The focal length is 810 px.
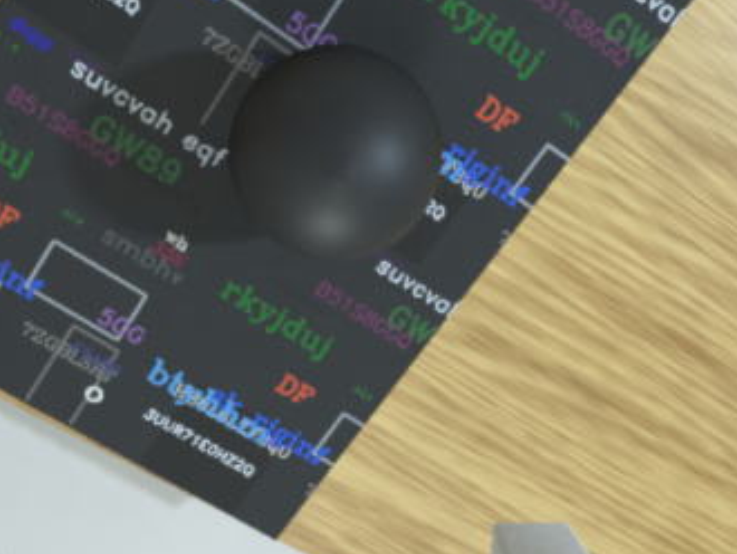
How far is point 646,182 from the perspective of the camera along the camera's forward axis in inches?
11.51

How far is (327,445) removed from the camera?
10.85 inches

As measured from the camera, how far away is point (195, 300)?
255 mm

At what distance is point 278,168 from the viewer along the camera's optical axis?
190 mm

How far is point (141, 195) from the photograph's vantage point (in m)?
0.242

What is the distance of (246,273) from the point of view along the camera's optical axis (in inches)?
9.97

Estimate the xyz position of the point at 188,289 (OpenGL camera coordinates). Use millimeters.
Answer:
(-57, -4, -253)

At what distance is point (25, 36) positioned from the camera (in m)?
0.224

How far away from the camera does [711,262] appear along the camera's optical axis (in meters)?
0.305

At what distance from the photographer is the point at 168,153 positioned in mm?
239
